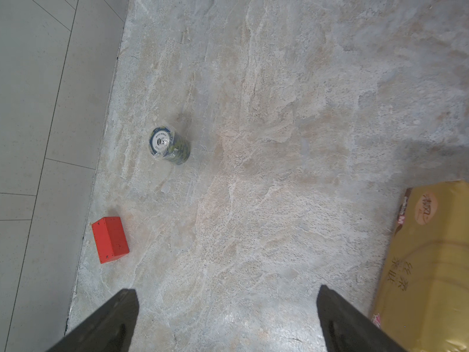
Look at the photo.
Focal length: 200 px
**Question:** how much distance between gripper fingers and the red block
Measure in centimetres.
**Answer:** 25cm, roughly.

